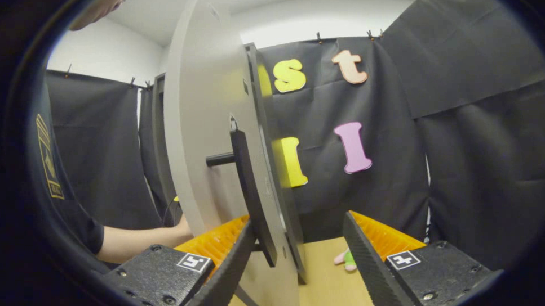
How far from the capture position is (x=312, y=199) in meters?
0.929

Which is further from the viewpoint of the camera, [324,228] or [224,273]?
[324,228]

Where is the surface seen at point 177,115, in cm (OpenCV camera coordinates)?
(-6.8, -2.9, 11.3)

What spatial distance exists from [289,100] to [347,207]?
0.767 meters

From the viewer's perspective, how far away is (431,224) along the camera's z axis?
70.8 cm

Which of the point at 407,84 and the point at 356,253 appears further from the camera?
the point at 407,84

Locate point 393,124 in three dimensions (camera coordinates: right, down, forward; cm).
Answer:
(65.2, -17.2, 81.3)

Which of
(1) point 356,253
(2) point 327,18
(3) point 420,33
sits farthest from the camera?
(2) point 327,18

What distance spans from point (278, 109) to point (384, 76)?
680mm

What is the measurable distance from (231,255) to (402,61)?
1157 mm

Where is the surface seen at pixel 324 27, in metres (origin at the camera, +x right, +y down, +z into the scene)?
(0.357, -1.072, 1.011)

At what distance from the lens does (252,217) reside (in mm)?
129

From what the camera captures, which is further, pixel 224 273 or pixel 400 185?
pixel 400 185

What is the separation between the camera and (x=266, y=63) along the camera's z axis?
1087 mm

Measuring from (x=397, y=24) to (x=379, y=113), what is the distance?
660 millimetres

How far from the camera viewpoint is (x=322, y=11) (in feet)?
3.386

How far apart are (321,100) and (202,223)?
39.66 inches

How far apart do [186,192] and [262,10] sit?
1.895 m

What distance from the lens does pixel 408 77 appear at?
0.698 metres

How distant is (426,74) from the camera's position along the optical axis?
0.559 metres

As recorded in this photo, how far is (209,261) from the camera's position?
0.072 meters

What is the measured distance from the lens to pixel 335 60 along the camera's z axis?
0.942m

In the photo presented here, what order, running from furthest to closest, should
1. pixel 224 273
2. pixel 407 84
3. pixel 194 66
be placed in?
pixel 407 84 → pixel 194 66 → pixel 224 273
